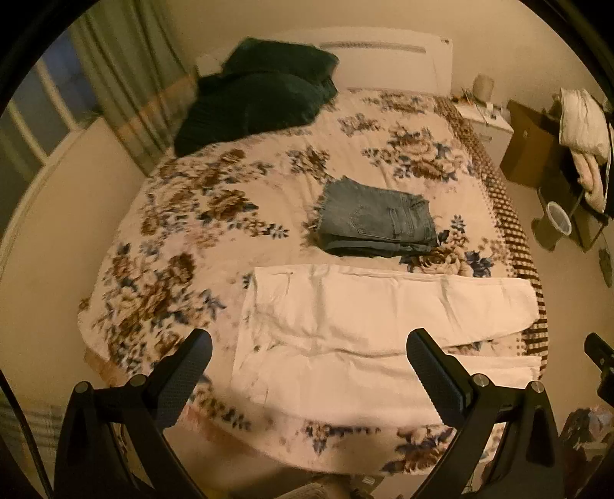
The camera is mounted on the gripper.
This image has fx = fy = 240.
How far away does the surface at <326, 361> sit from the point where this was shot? around 531 mm
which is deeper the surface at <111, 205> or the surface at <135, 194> the surface at <135, 194>
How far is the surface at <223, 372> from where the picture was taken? around 550 mm
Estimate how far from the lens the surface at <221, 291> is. around 668 mm
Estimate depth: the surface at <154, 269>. around 756 mm
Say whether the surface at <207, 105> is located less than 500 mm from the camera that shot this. no
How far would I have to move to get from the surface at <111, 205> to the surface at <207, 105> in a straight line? around 849 mm
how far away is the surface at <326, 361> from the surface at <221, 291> around 367 mm
